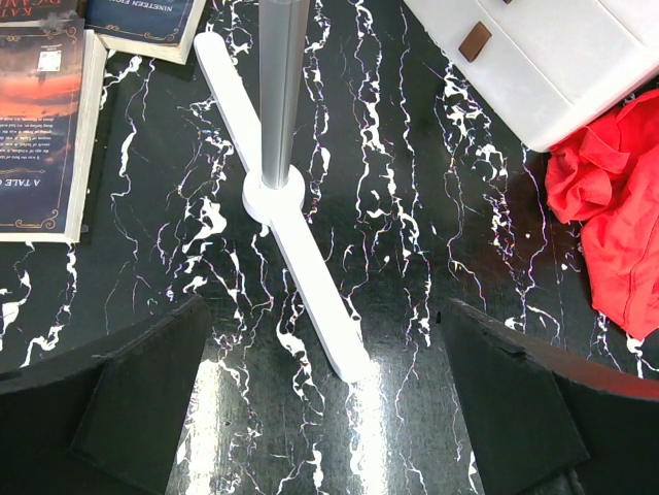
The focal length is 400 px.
Which one is farther, camera-wise: the spot at [201, 466] or the spot at [511, 266]?
Answer: the spot at [511, 266]
Please compute the straight-line distance between the spot at [257, 418] and the spot at [201, 466]. I need it in millimetres. No need to be exact. Write numbers in words.
Answer: fifty-eight millimetres
The spot at [90, 233] and the spot at [562, 360]: distance in millimetres? No need to be exact. Write numbers in words.
Answer: three hundred ninety-five millimetres
